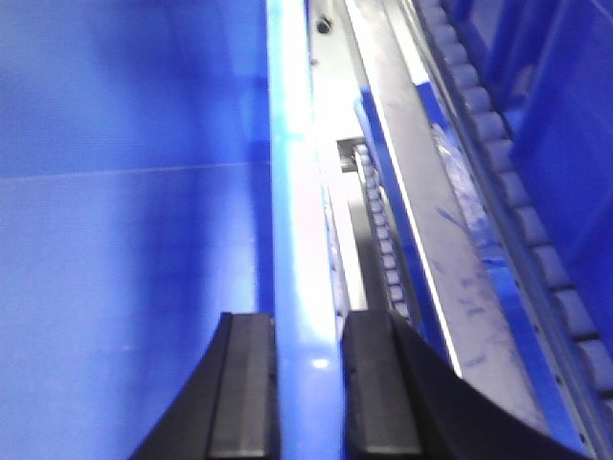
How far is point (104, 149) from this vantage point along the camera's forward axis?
1.033 feet

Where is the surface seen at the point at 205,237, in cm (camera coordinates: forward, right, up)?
(30.5, -6.4, -1.4)

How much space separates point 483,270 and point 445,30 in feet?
1.003

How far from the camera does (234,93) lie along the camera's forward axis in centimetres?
27.1

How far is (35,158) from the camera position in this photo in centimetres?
33.5

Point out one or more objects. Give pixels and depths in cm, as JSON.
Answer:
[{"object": "side rail", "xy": [450, 260], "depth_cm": 29.9}]

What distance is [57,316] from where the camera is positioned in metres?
0.279

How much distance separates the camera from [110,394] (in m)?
0.254

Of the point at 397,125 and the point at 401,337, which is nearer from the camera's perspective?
the point at 401,337

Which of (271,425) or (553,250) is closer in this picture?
(271,425)

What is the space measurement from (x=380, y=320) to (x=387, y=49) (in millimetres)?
371

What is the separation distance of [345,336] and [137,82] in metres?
0.206

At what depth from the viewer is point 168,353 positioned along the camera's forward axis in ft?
0.876

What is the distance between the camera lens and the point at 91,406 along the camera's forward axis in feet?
0.842

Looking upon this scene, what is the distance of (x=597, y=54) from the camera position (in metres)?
0.253

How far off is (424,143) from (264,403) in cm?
30.6

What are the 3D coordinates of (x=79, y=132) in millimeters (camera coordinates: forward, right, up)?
(308, -146, 54)

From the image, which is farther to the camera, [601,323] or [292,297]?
[601,323]
